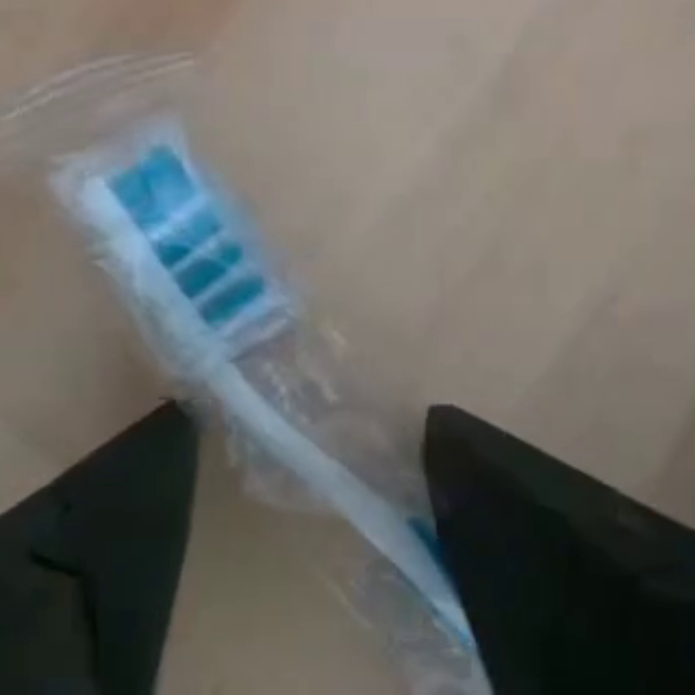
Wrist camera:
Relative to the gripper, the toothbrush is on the left.
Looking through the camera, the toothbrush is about 96 mm away.
